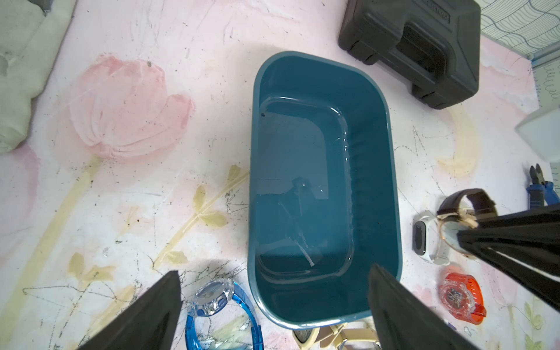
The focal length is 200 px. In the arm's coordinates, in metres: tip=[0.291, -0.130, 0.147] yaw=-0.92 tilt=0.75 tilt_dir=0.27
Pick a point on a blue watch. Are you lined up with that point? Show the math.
Blue watch: pixel (220, 289)
Spot straight below the gripper: (248, 255)
Offset right in the image ≈ -0.018 m
Offset up in the image ≈ -0.033 m
Image right, in the arm's axes = (cos(yaw), sin(yaw)) = (cos(-0.92), sin(-0.92)) = (0.606, -0.796)
Image up, in the arm's axes = (-sin(yaw), cos(yaw)) = (0.796, 0.606)
Move = offset right · image right + offset up · image up = -0.018 · (0.606, -0.796) + (-0.033) · (0.796, 0.606) = (-0.037, -0.006) m
Target = tip + move = (0.291, -0.130) + (-0.037, -0.006) = (0.254, -0.136) m
Length of the move = √((-0.037)² + (-0.006)²) = 0.037 m
Lined up (within 0.02 m)? 0.037 ≥ 0.02, so no
